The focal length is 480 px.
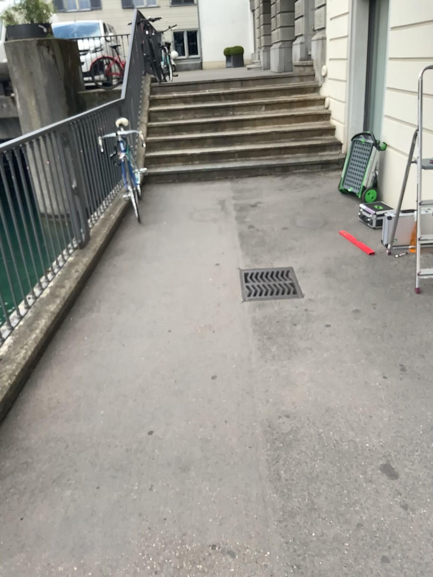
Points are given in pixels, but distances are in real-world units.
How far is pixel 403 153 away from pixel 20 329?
145 inches

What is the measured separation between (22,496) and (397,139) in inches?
170

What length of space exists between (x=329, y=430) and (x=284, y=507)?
470mm

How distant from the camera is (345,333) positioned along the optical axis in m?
2.89

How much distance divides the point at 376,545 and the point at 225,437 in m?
0.74

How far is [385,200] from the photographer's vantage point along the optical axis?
498 cm

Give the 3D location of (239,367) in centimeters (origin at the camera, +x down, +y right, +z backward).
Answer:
(46, 13, -264)

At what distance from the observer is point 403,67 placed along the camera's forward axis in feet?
14.2

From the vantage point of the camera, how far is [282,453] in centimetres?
203

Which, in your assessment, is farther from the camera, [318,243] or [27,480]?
[318,243]

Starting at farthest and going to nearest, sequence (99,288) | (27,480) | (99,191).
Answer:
(99,191) → (99,288) → (27,480)

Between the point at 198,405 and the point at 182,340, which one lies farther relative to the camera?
the point at 182,340

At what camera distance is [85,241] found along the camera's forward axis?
3.98m

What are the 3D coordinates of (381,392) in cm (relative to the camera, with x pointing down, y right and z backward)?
(53, 80, -235)

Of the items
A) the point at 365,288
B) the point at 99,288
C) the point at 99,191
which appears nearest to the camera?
the point at 365,288

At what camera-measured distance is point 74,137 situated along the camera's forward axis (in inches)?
160

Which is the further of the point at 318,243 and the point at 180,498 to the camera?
the point at 318,243

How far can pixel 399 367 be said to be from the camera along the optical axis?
252cm

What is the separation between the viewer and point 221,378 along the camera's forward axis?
8.37ft

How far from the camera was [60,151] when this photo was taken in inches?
143

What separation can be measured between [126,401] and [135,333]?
680 mm

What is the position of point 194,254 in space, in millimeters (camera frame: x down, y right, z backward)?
(-241, -189, -4250)

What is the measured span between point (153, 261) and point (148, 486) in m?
2.47
